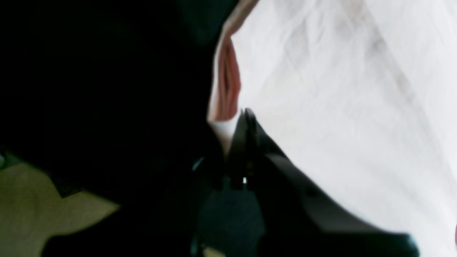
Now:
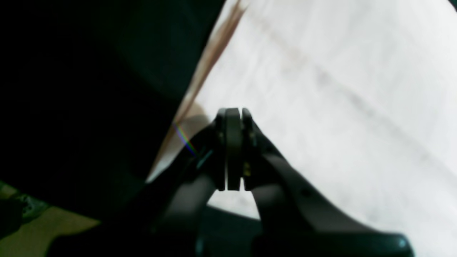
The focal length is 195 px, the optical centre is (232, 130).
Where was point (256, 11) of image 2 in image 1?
out of view
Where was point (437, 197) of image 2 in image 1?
[437, 221]
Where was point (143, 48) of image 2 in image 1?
out of view
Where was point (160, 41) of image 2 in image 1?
out of view
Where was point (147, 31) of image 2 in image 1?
out of view
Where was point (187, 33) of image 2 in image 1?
out of view
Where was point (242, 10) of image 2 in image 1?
out of view
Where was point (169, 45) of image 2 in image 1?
out of view
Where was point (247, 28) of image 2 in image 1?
out of view
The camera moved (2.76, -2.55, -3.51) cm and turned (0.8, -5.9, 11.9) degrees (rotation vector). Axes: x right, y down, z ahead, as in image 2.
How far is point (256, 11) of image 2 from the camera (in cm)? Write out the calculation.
Same point in image 1: out of view, so can't triangulate
Depth by eye: about 16.4 cm
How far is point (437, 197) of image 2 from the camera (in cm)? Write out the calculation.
Same point in image 1: (437, 221)
Lens distortion: too large to triangulate
Depth by eye: about 22.0 cm
